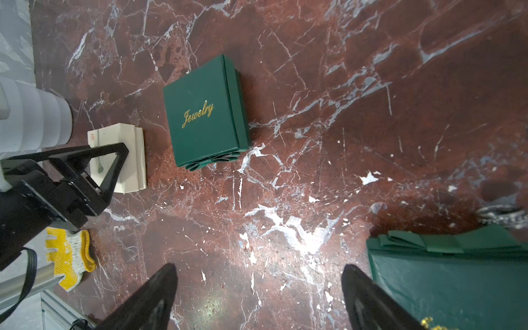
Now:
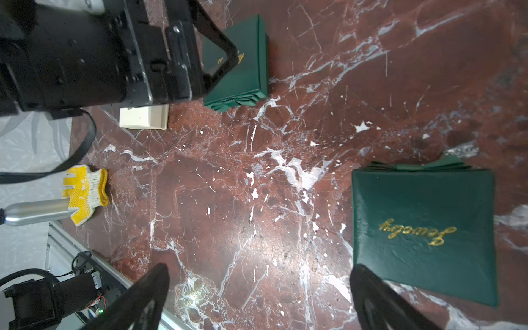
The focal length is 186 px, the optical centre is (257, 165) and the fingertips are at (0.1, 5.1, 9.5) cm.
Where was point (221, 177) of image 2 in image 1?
[212, 238]
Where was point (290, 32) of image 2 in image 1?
[265, 66]
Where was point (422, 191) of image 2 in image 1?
[468, 284]
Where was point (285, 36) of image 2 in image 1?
[260, 71]
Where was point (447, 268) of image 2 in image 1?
out of view
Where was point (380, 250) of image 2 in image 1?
out of view
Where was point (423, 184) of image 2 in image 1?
[468, 275]
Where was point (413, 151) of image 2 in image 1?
[438, 207]
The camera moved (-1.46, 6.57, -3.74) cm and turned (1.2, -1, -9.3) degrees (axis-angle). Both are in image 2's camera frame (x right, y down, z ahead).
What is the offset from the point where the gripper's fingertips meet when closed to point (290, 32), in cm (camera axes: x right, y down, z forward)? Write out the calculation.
Same point in image 1: (265, 66)
Lens distortion: small, but non-square pixels can throw off triangulation
Depth by eye ≈ 23.0 cm
Right of the camera ≈ 4.2 cm
Down from the camera ≈ -15.4 cm
Offset = (right, down, depth) - fingertips = (4.2, -15.4, 23.0) - (0.1, 5.1, 9.5) = (4.1, -20.5, 13.5) cm
Would the fingertips close on that exact spot? no
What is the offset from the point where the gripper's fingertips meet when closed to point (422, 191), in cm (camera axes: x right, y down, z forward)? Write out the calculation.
Same point in image 1: (468, 284)
Lens distortion: small
Corrected for the turn = (468, 284) rotated by (-1.2, 1, 9.3) degrees = (456, 326)
Parallax in y = 326 - 191 = 135 px
Pixels from centre = 326 - 165 = 161 px
Depth = (focal length × move down - pixels from centre × move ahead) / parallax = (186 × 6.57 - 161 × (-3.74)) / 135 = (1222.02 - (-602.14)) / 135 = 1824.16 / 135 = 13.5 cm
Right of the camera ≈ 12.1 cm
Down from the camera ≈ 1.7 cm
Offset = (right, down, depth) - fingertips = (12.1, 1.7, 13.5) - (0.1, 5.1, 9.5) = (12.0, -3.4, 4.0) cm
Would the fingertips close on that exact spot? no
